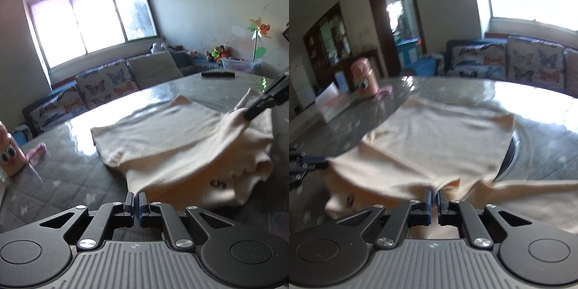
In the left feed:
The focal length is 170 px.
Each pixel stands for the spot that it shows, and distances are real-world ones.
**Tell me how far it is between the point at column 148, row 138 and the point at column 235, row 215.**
roughly 0.225 metres

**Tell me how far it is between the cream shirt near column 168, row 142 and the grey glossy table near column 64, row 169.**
roughly 0.220 metres

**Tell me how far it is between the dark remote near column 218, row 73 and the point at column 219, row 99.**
roughly 0.326 metres

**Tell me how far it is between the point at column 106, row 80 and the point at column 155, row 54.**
roughly 0.718 metres

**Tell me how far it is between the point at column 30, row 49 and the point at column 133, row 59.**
roughly 1.274 metres

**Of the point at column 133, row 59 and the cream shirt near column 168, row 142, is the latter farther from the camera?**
no

